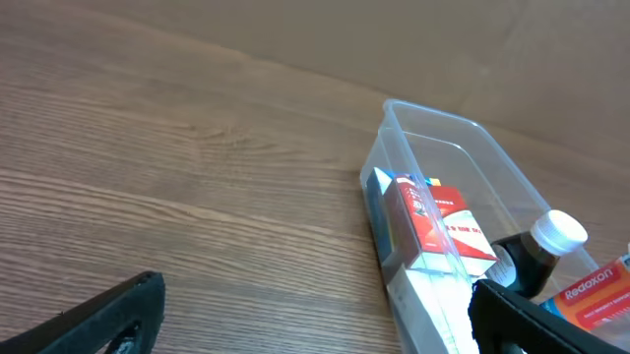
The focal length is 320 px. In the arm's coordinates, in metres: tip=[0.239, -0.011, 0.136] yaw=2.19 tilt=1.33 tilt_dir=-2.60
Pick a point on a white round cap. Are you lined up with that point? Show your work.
White round cap: pixel (558, 232)
Going straight down, the gripper lands: below the picture
Offset right in the picture ≈ 0.201 m
Offset up in the picture ≈ 0.103 m
Picture right, in the arm's axes = (cos(yaw), sin(yaw)) = (cos(2.19), sin(2.19)) = (-0.580, 0.814)
Picture up, in the arm's axes = (-sin(yaw), cos(yaw)) = (-0.814, -0.580)
Move = offset right × picture right + offset up × picture up = 0.201 × (-0.580, 0.814) + 0.103 × (-0.814, -0.580) = (-0.200, 0.104) m
New position = tip + move = (0.239, -0.011) + (-0.200, 0.104) = (0.039, 0.093) m
Length of the move = √((-0.200)² + 0.104²) = 0.225 m
Lined up (within 0.02 m)? 0.225 ≥ 0.02, so no
